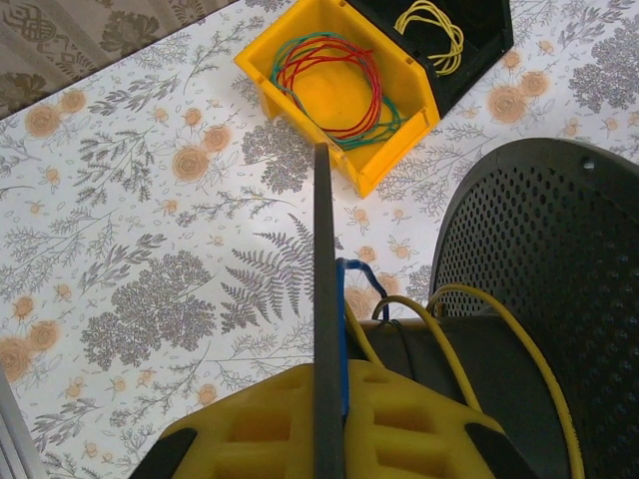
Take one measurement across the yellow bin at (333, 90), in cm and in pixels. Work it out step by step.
Real size: about 18.2 cm
Edge pixels: (270, 26), (409, 149)
Size in pixels = sqrt((409 - 270)^2 + (149 - 26)^2) = 186 px
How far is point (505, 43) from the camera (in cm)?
41.3
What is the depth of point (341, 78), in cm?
44.5
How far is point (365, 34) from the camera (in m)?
0.38
